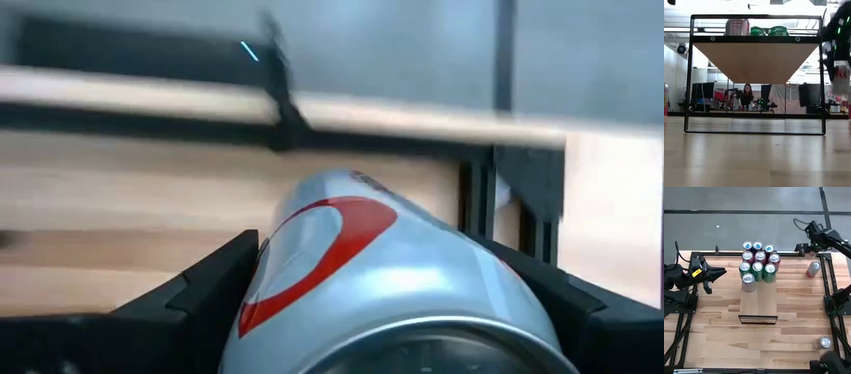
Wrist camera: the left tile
- distance from fingertips to the silver-and-red can seen at (383,272) (inches): 1.9
